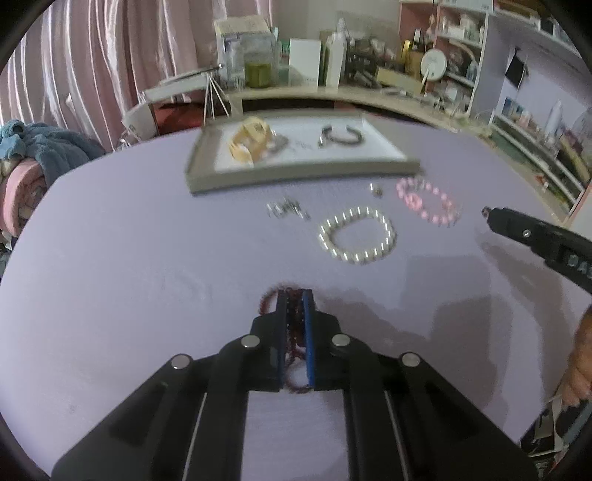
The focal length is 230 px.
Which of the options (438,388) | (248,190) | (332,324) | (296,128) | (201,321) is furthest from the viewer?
(296,128)

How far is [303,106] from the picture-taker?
0.725 metres

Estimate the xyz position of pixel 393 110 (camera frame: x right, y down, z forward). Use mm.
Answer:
(349, -465, 656)

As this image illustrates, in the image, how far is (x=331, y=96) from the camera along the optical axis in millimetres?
639

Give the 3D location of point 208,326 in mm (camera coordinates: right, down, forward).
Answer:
(-62, 61, 147)

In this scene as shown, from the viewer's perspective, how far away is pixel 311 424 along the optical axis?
106mm

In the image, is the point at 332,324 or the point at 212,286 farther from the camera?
the point at 212,286

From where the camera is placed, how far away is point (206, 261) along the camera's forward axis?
7.21 inches

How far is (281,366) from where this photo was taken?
0.066 meters

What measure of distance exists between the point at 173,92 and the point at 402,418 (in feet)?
2.493

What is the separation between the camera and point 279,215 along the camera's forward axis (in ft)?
0.718

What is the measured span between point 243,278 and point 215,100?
24.88 inches

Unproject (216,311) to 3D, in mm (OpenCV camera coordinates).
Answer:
(-57, 51, 155)

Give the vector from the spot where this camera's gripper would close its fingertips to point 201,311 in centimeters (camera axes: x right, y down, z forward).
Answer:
(-6.9, 1.7, 2.3)

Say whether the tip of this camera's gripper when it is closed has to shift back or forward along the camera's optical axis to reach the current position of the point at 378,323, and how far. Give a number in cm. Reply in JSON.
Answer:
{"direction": "forward", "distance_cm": 2.0}

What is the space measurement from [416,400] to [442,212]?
0.817 ft

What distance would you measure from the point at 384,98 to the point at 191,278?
0.859 metres

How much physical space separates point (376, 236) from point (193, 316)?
17.2 centimetres

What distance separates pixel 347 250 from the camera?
7.58 inches

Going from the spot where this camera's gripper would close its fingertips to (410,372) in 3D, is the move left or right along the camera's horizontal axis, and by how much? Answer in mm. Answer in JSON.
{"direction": "right", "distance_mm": 36}

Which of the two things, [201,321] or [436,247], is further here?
[436,247]

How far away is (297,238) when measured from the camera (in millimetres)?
201

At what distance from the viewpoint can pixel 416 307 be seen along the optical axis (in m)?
0.158

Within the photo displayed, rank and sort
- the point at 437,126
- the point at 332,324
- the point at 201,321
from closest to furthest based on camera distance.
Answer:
the point at 332,324
the point at 201,321
the point at 437,126

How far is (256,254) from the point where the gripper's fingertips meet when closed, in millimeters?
71

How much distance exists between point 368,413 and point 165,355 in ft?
0.475

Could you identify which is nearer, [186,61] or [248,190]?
[248,190]
